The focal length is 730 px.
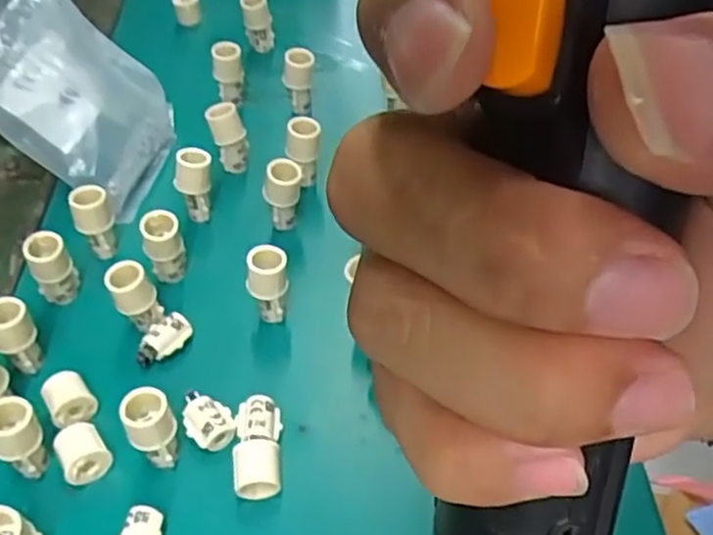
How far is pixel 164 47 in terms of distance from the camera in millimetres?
575

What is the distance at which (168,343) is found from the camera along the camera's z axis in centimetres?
35.5

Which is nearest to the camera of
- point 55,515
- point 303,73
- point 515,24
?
point 515,24

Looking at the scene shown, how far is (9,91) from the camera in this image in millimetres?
404

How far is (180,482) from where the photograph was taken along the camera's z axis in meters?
0.318

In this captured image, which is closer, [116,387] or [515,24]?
[515,24]

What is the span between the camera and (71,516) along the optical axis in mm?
314

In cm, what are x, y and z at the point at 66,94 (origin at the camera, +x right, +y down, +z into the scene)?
(-16.9, -10.0, 42.3)

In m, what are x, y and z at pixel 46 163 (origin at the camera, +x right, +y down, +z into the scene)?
(-0.175, -0.059, 0.411)

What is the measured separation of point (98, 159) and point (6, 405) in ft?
0.551

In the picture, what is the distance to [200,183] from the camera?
404 mm

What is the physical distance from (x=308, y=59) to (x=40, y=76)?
0.521ft

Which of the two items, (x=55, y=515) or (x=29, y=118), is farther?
(x=29, y=118)

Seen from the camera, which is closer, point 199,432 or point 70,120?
point 199,432

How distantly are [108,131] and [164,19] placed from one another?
19.2 centimetres

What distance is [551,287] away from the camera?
0.093m

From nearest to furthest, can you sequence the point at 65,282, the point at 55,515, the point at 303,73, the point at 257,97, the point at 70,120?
the point at 55,515 < the point at 65,282 < the point at 70,120 < the point at 303,73 < the point at 257,97

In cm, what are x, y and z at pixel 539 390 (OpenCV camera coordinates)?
(2.5, 1.7, 10.0)

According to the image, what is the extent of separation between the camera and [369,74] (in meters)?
0.526

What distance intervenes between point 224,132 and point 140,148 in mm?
57

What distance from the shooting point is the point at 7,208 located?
438mm

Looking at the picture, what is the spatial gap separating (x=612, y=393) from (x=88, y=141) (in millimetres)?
378

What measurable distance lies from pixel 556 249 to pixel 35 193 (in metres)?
0.421
